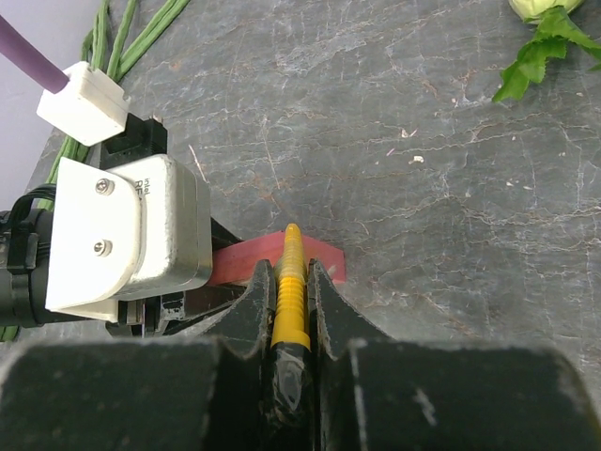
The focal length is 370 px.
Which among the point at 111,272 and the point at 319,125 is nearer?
the point at 111,272

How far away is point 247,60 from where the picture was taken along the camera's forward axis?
40.2cm

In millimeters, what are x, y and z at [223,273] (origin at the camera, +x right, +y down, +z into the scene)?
(-46, 30, 228)

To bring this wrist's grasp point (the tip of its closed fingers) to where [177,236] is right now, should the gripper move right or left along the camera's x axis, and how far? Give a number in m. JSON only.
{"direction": "left", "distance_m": 0.034}

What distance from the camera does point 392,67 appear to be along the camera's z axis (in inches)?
12.13

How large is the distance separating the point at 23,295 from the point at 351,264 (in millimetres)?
199

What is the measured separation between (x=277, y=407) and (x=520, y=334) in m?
0.196

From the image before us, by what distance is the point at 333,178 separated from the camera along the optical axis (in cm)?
30.6

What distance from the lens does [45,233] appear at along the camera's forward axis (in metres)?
0.170

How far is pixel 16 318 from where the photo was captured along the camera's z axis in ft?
0.546

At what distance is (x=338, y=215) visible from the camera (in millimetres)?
294

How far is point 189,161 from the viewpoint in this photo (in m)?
0.402

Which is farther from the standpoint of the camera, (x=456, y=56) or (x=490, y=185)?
(x=456, y=56)

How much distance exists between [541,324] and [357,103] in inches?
8.39

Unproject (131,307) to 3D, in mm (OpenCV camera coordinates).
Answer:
(-71, 35, 156)

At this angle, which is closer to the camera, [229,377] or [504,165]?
[229,377]

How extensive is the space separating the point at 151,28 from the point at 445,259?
505 millimetres

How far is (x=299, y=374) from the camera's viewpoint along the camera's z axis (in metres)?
0.079

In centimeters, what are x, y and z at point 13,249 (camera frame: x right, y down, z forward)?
(-12.6, 1.0, 16.1)

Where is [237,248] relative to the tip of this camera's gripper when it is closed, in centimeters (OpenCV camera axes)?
(-3.6, -0.4, 8.1)

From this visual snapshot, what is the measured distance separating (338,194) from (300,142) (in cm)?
6.8

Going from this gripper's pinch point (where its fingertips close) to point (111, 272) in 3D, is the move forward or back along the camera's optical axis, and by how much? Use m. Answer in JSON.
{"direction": "back", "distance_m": 0.044}

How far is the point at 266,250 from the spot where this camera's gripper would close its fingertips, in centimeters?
7.2

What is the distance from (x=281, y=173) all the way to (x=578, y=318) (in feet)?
0.784

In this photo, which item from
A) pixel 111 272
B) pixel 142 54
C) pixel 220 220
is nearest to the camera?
pixel 111 272

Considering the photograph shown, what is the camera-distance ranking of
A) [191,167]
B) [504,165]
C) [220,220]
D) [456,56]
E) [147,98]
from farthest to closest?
[147,98] → [191,167] → [220,220] → [456,56] → [504,165]

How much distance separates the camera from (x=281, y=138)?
1.138 ft
